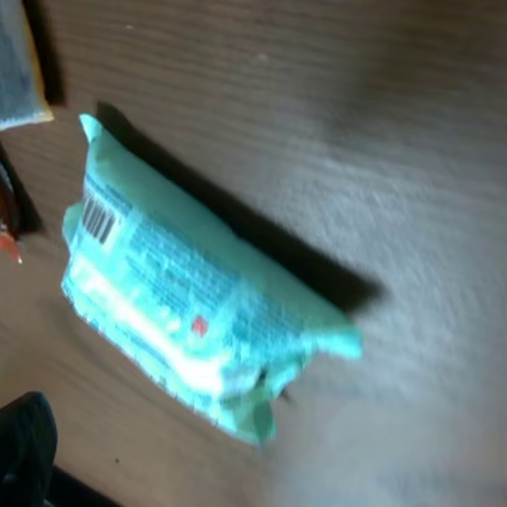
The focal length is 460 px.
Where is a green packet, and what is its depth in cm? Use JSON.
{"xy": [216, 321], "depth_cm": 14.7}
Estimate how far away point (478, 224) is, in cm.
13.1
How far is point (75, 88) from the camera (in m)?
0.172
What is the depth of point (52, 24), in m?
0.164
